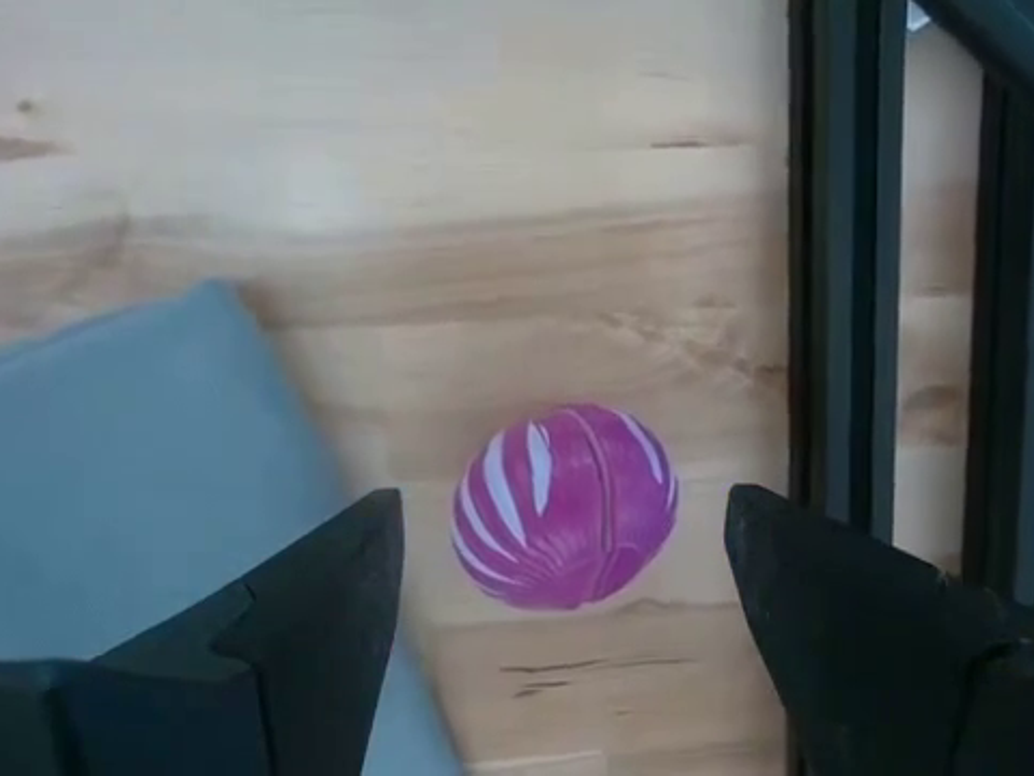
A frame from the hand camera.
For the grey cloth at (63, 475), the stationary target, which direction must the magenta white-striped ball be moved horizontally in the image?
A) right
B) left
B
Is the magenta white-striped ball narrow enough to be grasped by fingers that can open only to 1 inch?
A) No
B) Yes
A
